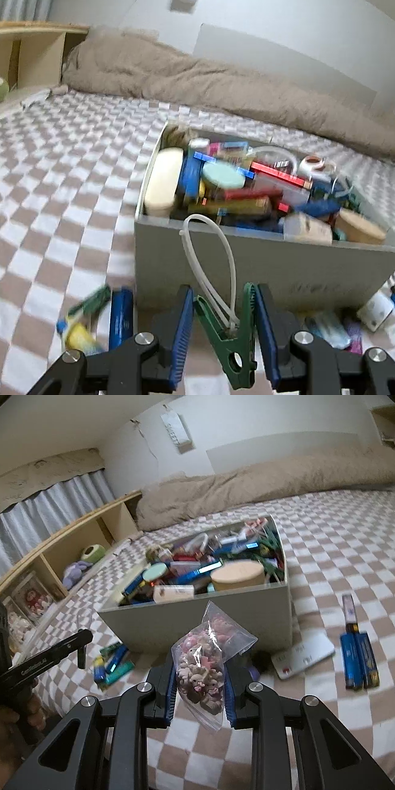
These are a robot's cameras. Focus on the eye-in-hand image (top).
Q: What's the straight distance from the dark green clip at 232,339 over to the spot at pixel 236,55, in mm?
A: Approx. 1351 millimetres.
Q: distance from camera to the pale grey box at 264,263, in mm?
A: Approx. 196 millimetres.
Q: From the pale grey box at 264,263, how far is the spot at pixel 159,248, in mm?
A: Approx. 88 millimetres.
Q: How far off is the dark green clip at 232,339 from whoever took this picture, in mm?
A: Approx. 98 millimetres.
